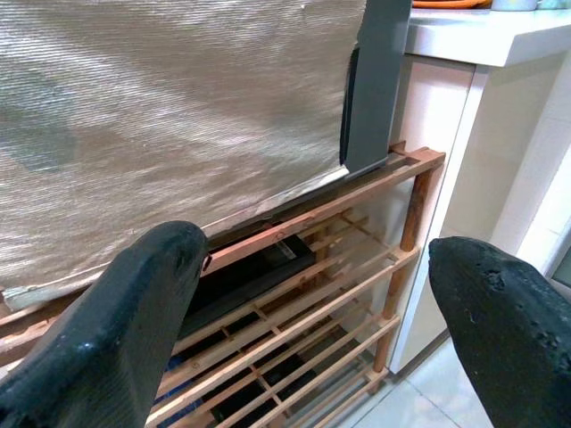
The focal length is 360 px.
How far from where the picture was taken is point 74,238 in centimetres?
25.7

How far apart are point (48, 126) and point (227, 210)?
0.151 m

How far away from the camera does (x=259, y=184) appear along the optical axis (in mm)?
336

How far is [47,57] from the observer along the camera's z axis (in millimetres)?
204

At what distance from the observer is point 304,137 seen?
351 mm

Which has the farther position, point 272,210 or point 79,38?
point 272,210

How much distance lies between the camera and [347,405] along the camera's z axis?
80.8cm

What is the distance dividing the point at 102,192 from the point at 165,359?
0.205 m

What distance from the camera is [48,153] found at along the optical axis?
0.225 metres

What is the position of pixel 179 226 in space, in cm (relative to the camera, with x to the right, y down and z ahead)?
(-2.7, 0.4, 9.3)

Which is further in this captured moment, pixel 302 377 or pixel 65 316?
pixel 302 377

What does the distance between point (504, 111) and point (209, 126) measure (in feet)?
1.506

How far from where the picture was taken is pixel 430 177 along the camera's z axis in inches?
21.24

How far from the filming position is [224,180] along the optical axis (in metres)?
0.310

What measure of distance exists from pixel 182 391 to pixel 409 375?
663mm

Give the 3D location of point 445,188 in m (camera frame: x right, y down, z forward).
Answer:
(0.243, -0.032, 0.544)

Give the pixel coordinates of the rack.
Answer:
[357, 258]

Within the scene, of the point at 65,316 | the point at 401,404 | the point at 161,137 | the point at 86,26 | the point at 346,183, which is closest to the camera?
the point at 65,316
